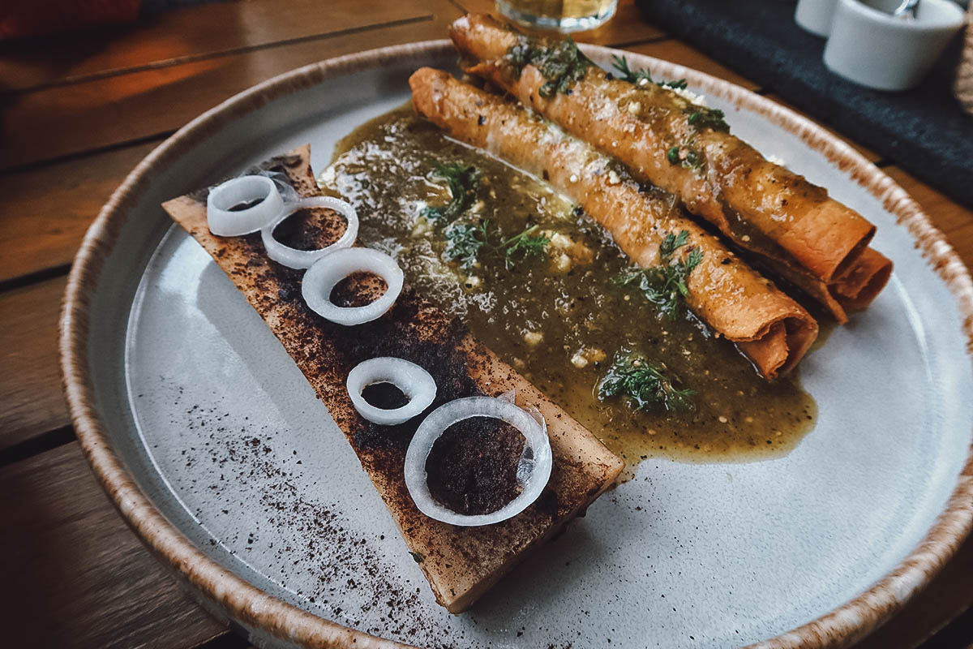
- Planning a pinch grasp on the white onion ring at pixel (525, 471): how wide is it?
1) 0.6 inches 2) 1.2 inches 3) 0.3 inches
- 2
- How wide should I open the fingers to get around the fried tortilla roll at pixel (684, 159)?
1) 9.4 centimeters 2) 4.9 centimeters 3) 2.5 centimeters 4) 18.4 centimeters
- 3
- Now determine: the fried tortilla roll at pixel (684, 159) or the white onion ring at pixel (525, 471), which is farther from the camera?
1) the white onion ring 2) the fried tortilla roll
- 2
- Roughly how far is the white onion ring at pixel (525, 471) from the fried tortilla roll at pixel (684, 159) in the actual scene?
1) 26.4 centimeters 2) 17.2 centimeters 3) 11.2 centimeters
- 3
